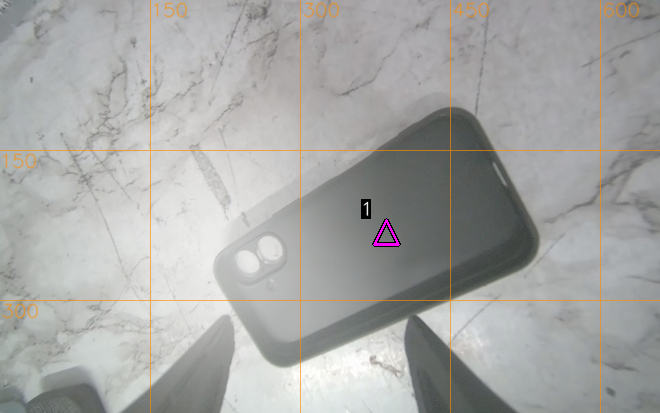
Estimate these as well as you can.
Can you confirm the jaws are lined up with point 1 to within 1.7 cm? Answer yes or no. no
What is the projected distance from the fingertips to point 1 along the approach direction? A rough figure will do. 3 cm
